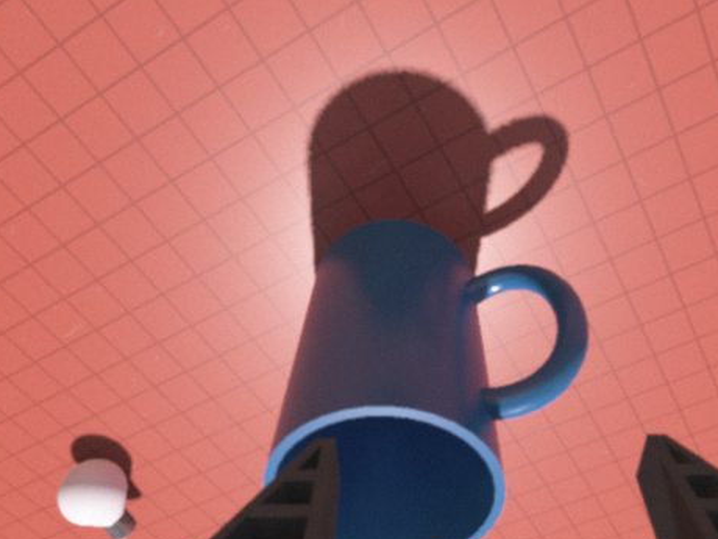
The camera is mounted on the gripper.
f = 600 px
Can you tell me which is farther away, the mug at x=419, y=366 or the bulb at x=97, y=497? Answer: the bulb
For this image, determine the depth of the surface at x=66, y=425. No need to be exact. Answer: about 32 cm
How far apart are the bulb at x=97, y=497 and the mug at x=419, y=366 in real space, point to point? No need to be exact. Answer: about 22 cm
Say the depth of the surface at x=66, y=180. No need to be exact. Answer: about 25 cm
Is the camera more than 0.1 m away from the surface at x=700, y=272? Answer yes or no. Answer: yes
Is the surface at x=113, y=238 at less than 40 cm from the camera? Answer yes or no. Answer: yes
